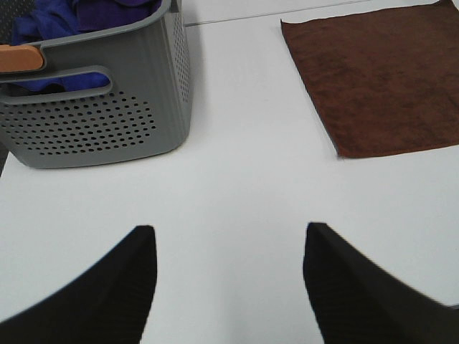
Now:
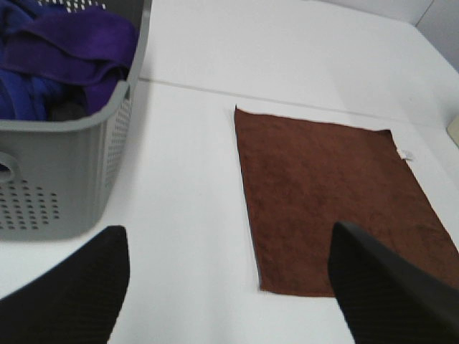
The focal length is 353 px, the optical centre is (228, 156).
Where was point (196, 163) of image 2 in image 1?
[255, 76]
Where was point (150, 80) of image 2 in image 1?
[198, 24]
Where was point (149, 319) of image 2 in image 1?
[246, 194]
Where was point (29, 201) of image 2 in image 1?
[130, 113]
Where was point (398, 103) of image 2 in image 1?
out of view
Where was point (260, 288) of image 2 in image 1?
[339, 157]
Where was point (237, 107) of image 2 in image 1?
[282, 22]
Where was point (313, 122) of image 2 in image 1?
[363, 14]
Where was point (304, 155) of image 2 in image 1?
[359, 44]
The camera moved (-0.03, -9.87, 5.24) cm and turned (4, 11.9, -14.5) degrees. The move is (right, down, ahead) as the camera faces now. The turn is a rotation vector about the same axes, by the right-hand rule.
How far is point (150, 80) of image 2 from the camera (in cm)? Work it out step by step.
In image 1: (198, 24)
Lens distortion: small
With the camera's turn undone = (198, 24) rotated by (-4, -11.9, 14.5) degrees = (156, 35)
Shift in y = 35 - 80 = -45 px
Pixels from centre = 35 - 156 = -121 px
Depth = (focal length * move down - pixels from centre * move ahead) / shift = (353 * (-9.87) - (-121) * 5.24) / (-45) = (-3484.11 - (-634.04)) / (-45) = -2850.07 / (-45) = 63.3 cm
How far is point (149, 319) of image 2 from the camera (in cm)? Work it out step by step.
In image 1: (246, 194)
Lens distortion: small
With the camera's turn undone = (246, 194) rotated by (-4, -11.9, 14.5) degrees = (159, 214)
Shift in y = 214 - 319 = -105 px
Pixels from centre = 214 - 156 = 58 px
Depth = (focal length * move down - pixels from centre * move ahead) / shift = (353 * (-9.87) - 58 * 5.24) / (-105) = (-3484.11 - 303.92) / (-105) = -3788.03 / (-105) = 36.1 cm
